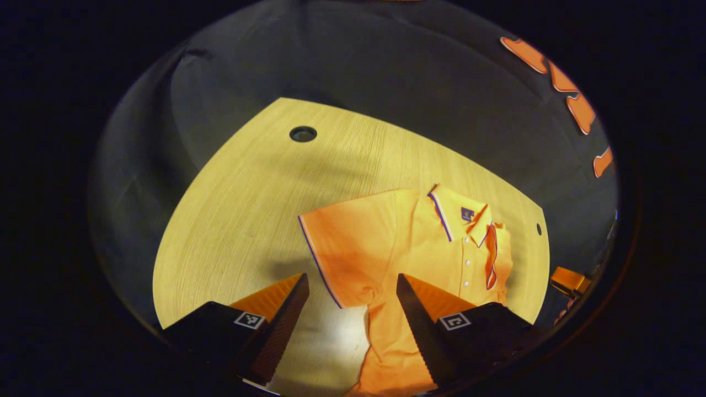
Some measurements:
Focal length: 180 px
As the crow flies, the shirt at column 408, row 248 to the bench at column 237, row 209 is 10 in.
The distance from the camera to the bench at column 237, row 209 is 8 in.
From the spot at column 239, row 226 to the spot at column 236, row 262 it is 2 in.
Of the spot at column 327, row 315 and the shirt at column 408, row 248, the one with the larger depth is the shirt at column 408, row 248.
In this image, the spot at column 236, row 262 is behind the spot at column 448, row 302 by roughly 3 in.
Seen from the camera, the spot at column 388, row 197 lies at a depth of 11 in.
